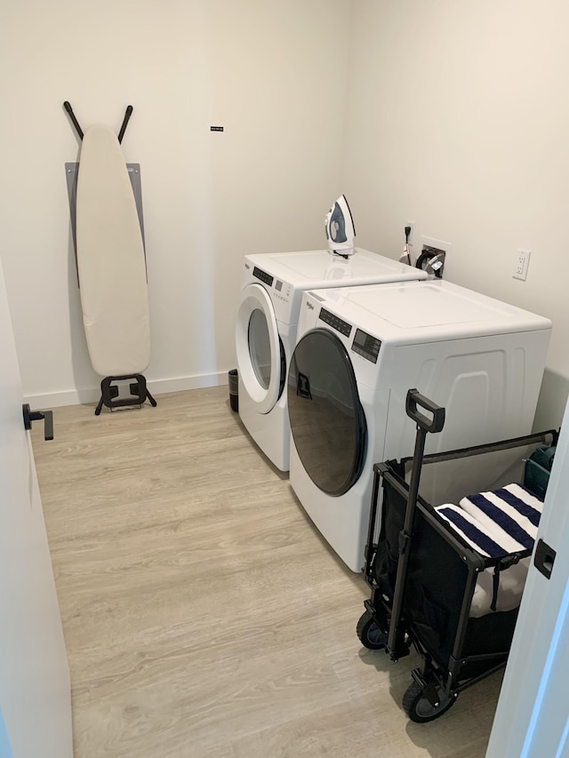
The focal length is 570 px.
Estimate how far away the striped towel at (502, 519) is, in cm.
156.5
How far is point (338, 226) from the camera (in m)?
2.66
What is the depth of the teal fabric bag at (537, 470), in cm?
177.9
